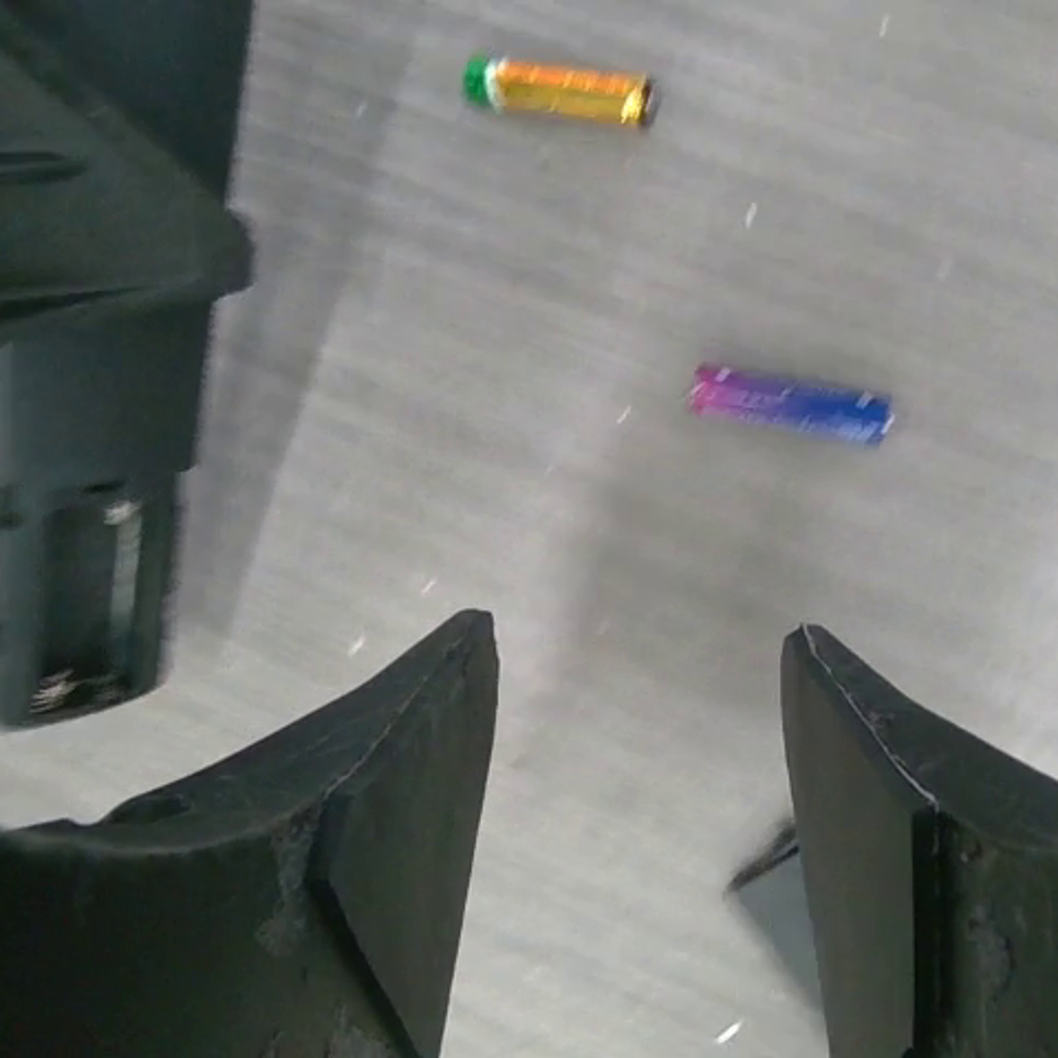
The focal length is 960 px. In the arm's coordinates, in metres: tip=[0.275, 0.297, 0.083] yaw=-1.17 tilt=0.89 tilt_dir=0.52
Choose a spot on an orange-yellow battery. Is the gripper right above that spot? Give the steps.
Orange-yellow battery: at (607, 98)
Spot straight below the gripper: (687, 604)
Offset right in the image ≈ -0.016 m
Offset up in the image ≈ 0.112 m
Image right, in the arm's axes = (cos(yaw), sin(yaw)) = (cos(-1.17), sin(-1.17)) = (0.390, -0.921)
Image up, in the arm's axes = (-sin(yaw), cos(yaw)) = (0.921, 0.390)
Move = offset right × image right + offset up × image up = -0.016 × (0.390, -0.921) + 0.112 × (0.921, 0.390) = (0.097, 0.058) m
New position = tip + move = (0.275, 0.297) + (0.097, 0.058) = (0.372, 0.355) m
Length of the move = √(0.097² + 0.058²) = 0.113 m
Lined up (within 0.02 m)? 0.113 ≥ 0.02, so no
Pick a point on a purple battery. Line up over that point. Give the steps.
Purple battery: at (737, 395)
Spot straight below the gripper: (687, 604)
Offset right in the image ≈ 0.011 m
Offset up in the image ≈ 0.047 m
Image right, in the arm's axes = (cos(yaw), sin(yaw)) = (cos(-1.17), sin(-1.17)) = (0.390, -0.921)
Image up, in the arm's axes = (-sin(yaw), cos(yaw)) = (0.921, 0.390)
Move = offset right × image right + offset up × image up = 0.011 × (0.390, -0.921) + 0.047 × (0.921, 0.390) = (0.048, 0.008) m
New position = tip + move = (0.275, 0.297) + (0.048, 0.008) = (0.323, 0.305) m
Length of the move = √(0.048² + 0.008²) = 0.049 m
Lined up already (within 0.02 m)? 0.049 ≥ 0.02, so no
